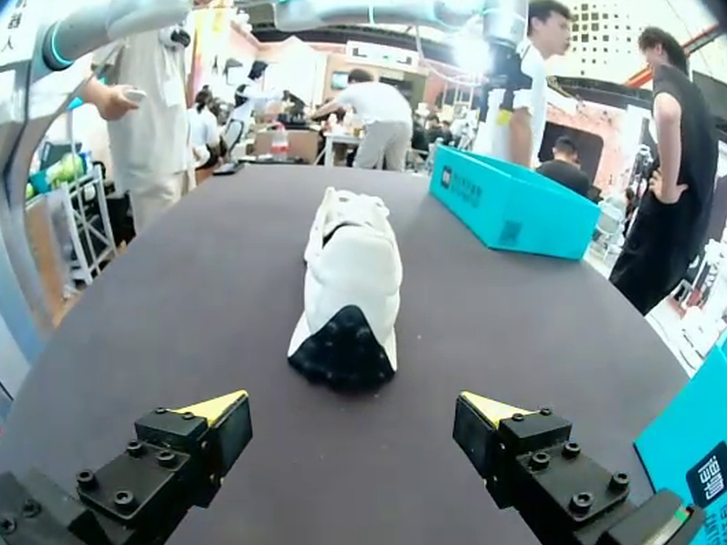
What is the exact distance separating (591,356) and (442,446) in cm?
25.9

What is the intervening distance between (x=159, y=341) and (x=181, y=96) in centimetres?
95.6

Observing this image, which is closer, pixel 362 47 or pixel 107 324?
pixel 107 324

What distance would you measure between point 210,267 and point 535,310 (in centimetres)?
44.4

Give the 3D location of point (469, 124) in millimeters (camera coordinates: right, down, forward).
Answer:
(1792, -2519, 4190)

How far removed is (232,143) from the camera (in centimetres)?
283.2

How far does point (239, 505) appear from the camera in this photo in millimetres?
122

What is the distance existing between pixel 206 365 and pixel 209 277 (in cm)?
14.2

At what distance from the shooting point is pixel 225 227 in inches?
17.80

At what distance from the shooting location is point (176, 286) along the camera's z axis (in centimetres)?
29.8

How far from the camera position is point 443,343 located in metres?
0.277

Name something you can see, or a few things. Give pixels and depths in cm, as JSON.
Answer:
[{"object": "shoe", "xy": [346, 288], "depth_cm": 18.3}]

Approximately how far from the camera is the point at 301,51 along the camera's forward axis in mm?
4728

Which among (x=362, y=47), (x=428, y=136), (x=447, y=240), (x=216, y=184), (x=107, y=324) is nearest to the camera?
(x=107, y=324)

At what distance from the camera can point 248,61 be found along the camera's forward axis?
157.07 inches

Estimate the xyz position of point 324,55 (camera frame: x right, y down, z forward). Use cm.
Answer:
(-79.0, -471.9, 492.7)

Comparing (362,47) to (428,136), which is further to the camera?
(362,47)

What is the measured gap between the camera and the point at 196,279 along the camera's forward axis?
0.315 m
